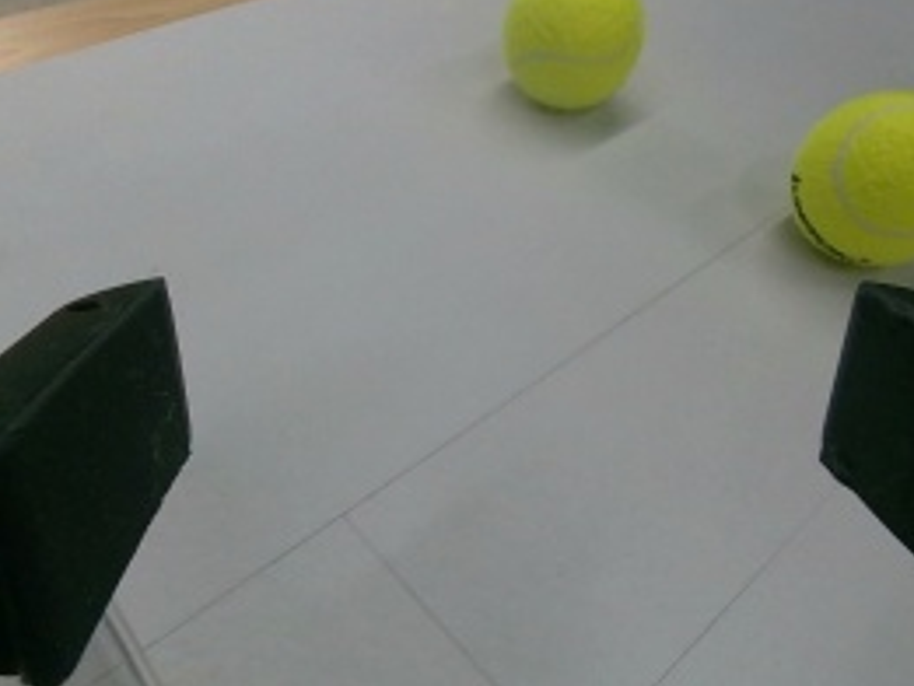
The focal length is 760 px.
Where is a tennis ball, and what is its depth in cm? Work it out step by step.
Location: (884, 183)
Endpoints: (885, 92), (885, 264)
Apparent span = 264 - 92 = 172 px
Real span ≈ 6.3 cm
Distance from the camera = focal length * real span / apparent span = 760 * 6.3 / 172 = 27.8 cm
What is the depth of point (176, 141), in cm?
33.2
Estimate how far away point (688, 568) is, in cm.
21.7
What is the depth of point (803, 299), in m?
0.299
